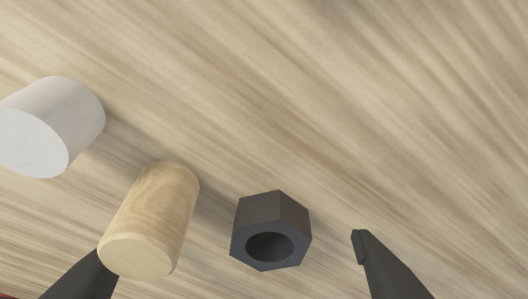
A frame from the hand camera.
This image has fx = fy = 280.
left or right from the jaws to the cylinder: left
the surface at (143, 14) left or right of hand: left
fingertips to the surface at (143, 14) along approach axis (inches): 0.3
